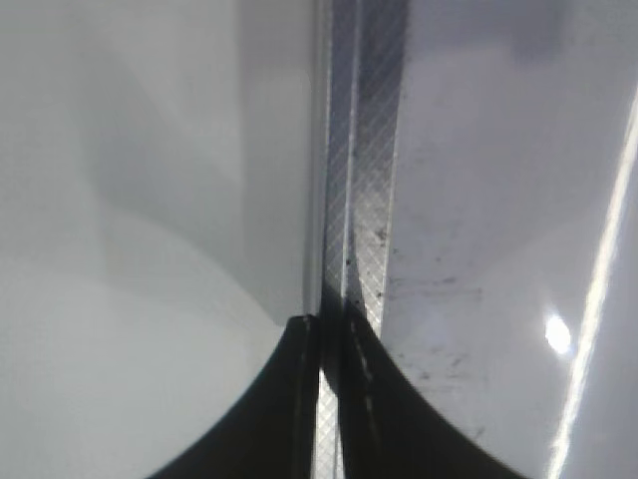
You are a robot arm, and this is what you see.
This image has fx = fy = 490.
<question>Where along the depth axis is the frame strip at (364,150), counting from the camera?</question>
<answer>About 10.9 centimetres from the camera.</answer>
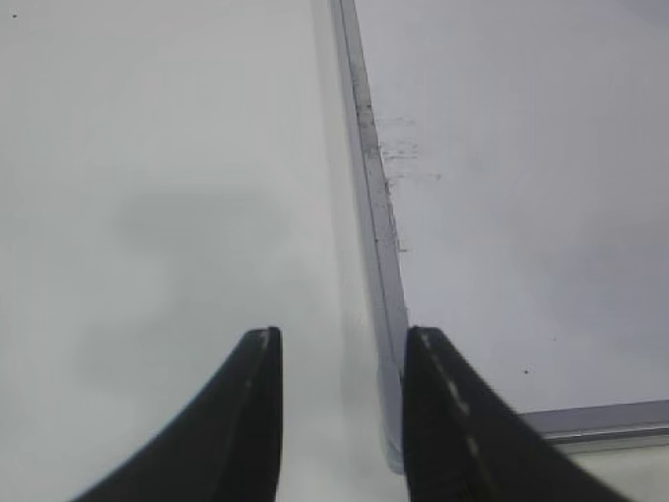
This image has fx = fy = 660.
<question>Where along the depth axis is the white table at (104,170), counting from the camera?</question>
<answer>About 41.9 centimetres from the camera.</answer>
